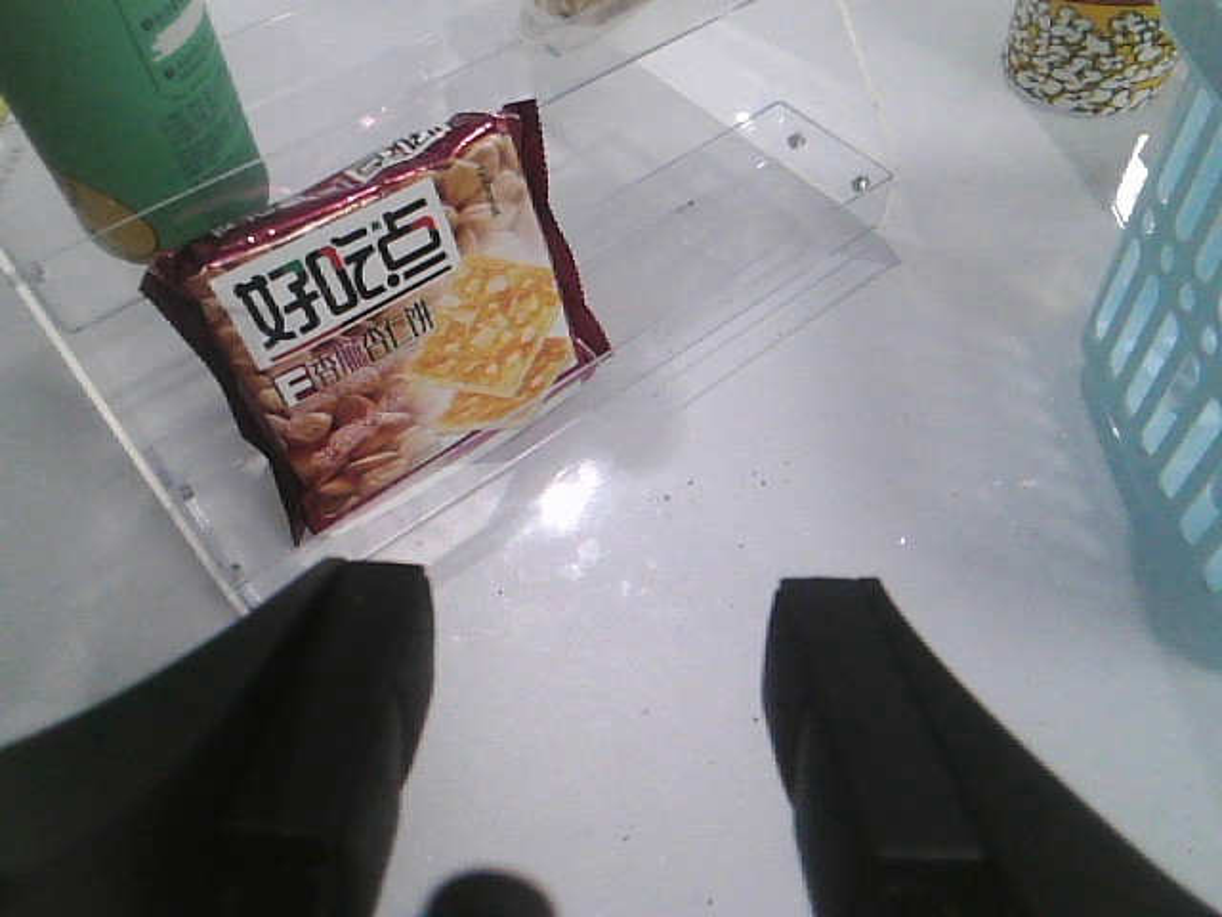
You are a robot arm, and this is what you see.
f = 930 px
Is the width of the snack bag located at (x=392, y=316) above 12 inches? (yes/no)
No.
